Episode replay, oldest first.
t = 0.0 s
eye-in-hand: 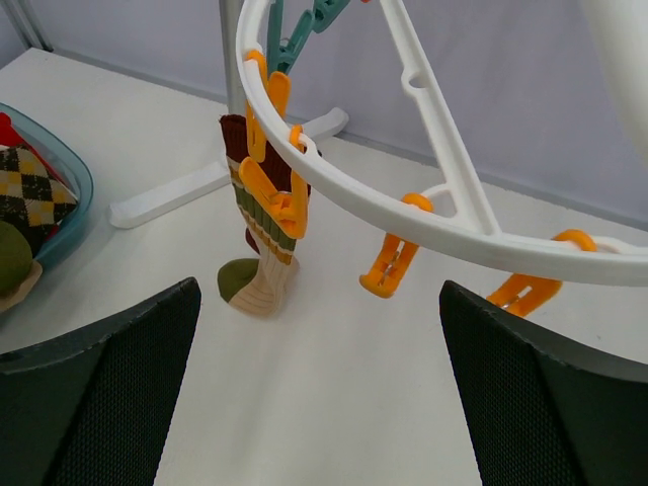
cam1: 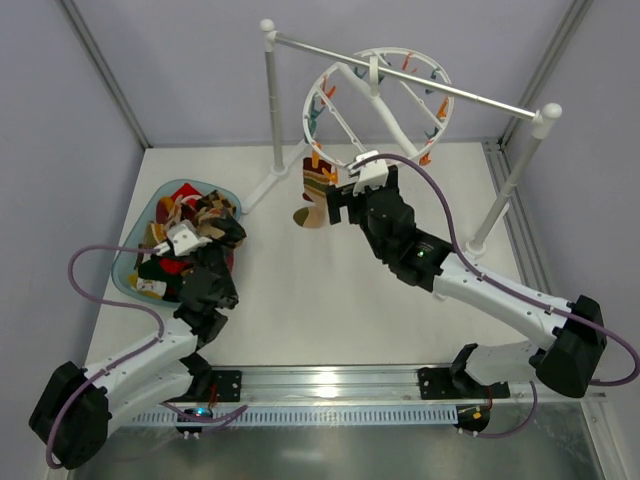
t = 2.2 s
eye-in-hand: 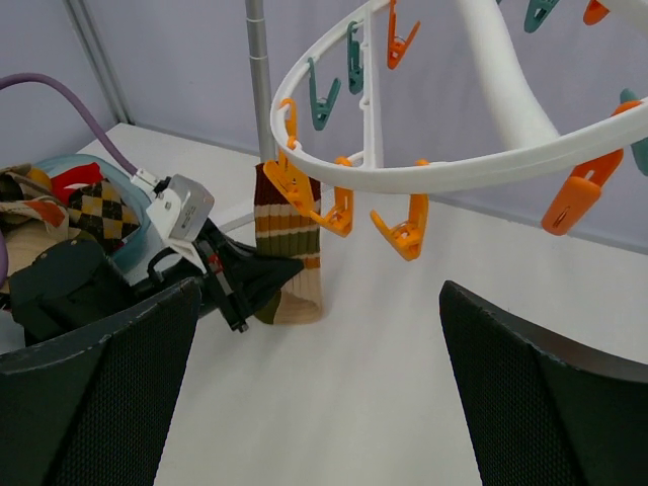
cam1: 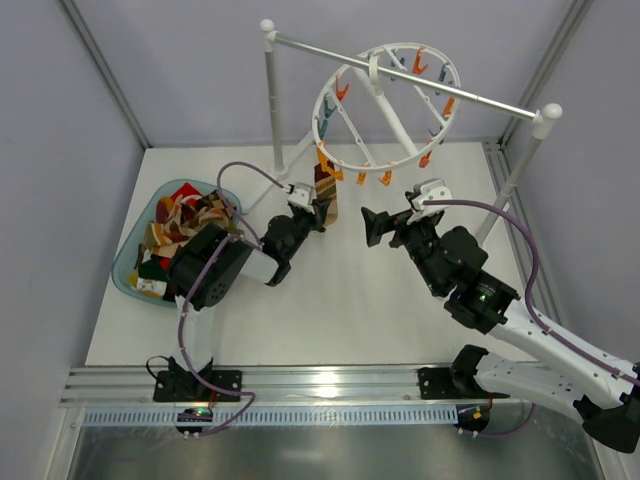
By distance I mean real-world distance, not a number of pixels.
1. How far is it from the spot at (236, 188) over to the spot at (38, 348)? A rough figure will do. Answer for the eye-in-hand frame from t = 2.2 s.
About 64 centimetres
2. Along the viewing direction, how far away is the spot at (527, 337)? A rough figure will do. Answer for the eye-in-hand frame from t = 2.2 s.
About 9 centimetres
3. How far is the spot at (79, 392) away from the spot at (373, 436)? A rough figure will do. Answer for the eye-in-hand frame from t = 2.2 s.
About 40 centimetres
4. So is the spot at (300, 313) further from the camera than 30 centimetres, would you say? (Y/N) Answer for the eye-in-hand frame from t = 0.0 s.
Y
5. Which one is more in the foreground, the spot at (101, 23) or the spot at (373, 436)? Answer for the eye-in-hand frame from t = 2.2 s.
The spot at (373, 436)
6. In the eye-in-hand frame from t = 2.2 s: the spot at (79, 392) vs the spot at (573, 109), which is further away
The spot at (573, 109)
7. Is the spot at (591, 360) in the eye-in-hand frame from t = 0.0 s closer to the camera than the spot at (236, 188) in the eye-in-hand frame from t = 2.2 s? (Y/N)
Y
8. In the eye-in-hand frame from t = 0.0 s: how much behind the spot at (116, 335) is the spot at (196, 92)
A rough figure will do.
About 57 centimetres
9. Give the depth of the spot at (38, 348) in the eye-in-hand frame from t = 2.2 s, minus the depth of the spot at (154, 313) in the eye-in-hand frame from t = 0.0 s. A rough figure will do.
-3 centimetres
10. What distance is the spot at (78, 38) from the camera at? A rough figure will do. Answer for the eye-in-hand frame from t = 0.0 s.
About 66 centimetres
